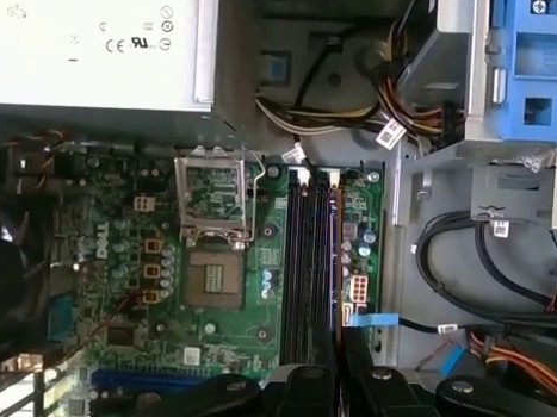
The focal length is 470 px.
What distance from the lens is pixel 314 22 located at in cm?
34.5

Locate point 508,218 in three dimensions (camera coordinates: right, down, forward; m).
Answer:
(0.143, 0.006, 0.285)

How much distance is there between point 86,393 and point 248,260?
157 millimetres

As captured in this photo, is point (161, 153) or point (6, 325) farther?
point (161, 153)

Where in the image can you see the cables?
(501, 324)

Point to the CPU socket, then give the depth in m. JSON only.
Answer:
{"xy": [214, 267], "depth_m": 0.342}

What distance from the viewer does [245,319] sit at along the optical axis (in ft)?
1.123

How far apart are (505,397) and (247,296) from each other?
0.835ft

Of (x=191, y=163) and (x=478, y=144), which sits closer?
(x=478, y=144)

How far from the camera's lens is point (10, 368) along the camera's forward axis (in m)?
0.324

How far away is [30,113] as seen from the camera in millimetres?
231

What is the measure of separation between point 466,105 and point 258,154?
0.180m

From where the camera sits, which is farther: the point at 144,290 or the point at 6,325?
the point at 144,290

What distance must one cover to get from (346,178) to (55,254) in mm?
217

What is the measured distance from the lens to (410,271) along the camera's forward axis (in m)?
0.346

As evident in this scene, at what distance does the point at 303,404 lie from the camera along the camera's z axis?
97mm

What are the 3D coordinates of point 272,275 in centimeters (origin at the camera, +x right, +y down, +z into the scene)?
(-0.4, 4.9, 34.1)

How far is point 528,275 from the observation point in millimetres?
339

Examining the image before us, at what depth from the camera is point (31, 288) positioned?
0.943ft
